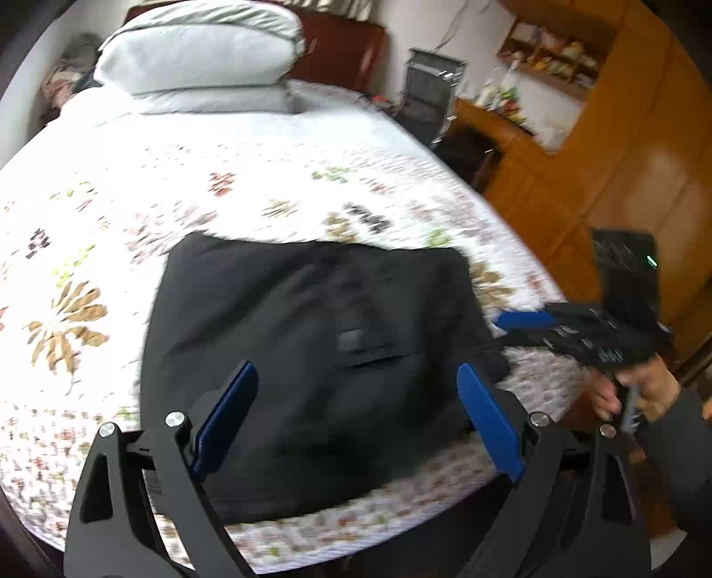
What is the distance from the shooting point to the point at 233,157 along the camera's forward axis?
0.528m

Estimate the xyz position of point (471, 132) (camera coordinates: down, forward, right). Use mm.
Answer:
(-980, 1374, 700)

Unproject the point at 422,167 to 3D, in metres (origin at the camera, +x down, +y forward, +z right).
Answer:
(-0.399, 0.798, 0.209)

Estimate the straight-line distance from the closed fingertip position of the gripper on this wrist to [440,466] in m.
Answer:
0.200

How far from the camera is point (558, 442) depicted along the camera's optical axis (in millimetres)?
55

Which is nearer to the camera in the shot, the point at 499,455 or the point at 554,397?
the point at 499,455

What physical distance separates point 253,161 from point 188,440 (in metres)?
0.606

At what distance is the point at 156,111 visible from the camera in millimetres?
565

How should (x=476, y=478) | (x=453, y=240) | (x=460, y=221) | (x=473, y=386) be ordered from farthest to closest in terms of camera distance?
1. (x=460, y=221)
2. (x=453, y=240)
3. (x=476, y=478)
4. (x=473, y=386)

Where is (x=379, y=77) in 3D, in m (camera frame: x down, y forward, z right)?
(-1.621, 1.598, 0.162)

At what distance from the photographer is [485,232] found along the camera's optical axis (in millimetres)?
601

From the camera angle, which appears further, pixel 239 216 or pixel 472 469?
pixel 239 216

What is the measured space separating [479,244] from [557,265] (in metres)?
1.262

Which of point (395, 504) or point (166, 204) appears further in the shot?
point (166, 204)

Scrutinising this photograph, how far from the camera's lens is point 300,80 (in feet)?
4.463

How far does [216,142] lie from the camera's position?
0.563 m

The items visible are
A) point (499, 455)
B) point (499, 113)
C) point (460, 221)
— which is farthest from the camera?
point (499, 113)

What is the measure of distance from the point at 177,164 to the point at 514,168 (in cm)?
186.0

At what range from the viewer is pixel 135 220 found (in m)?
0.325

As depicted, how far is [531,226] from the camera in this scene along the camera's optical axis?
1473 mm

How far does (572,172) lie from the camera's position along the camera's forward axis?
112.6 cm

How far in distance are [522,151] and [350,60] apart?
1.326m

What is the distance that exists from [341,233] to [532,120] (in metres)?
2.531

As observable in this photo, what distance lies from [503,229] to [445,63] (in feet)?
3.247

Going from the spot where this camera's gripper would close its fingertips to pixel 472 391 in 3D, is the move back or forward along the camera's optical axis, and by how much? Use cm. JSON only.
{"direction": "back", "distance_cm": 3.0}

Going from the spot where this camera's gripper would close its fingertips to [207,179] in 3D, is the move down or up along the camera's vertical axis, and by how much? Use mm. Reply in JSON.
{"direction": "up", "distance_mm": 255}

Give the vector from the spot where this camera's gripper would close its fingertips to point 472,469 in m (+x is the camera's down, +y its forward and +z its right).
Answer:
(0.165, 0.109, 0.129)
